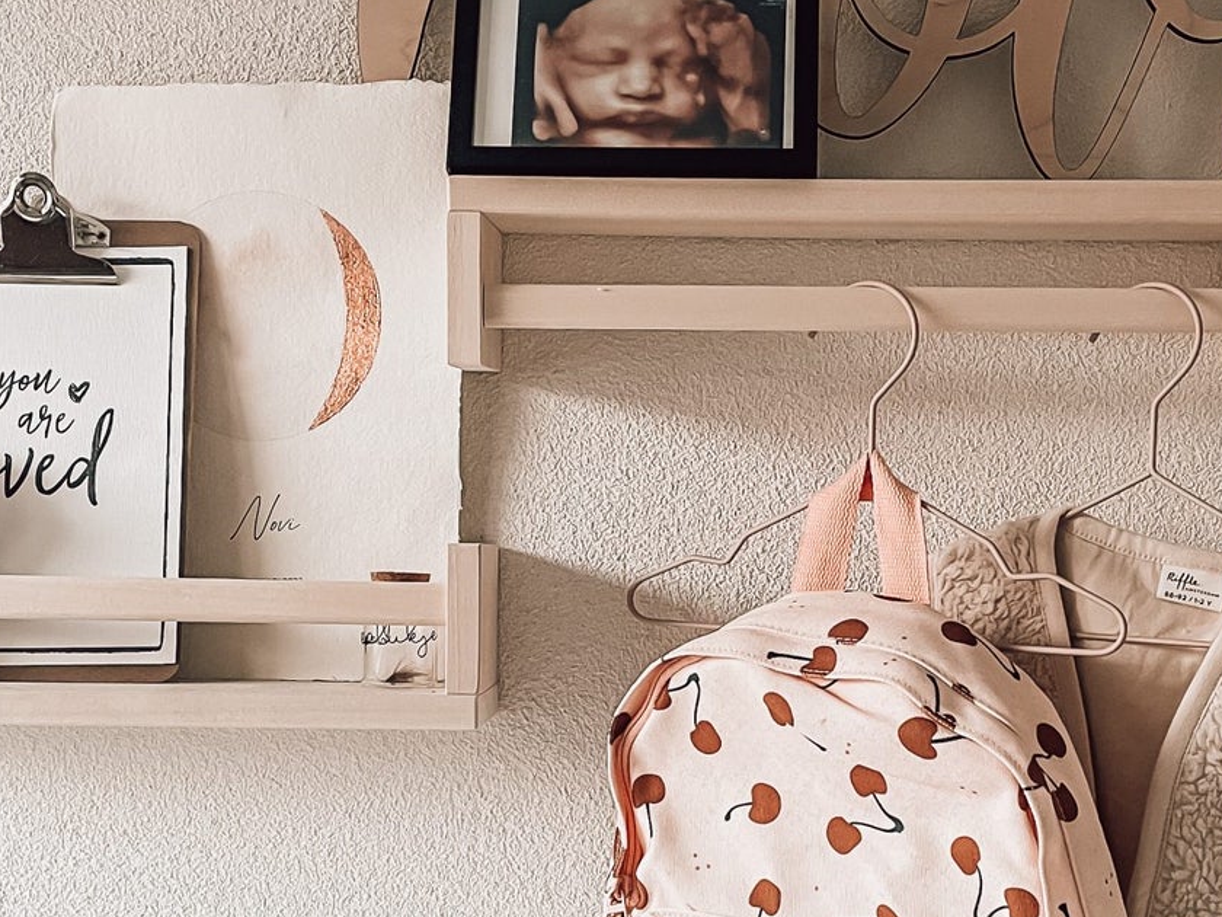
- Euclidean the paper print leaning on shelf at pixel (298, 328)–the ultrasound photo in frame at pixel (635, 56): 20.4 cm.
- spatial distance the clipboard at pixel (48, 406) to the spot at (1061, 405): 47.2 cm.
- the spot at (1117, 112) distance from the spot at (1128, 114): 2.2 cm.
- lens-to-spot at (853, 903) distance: 98.6 cm.
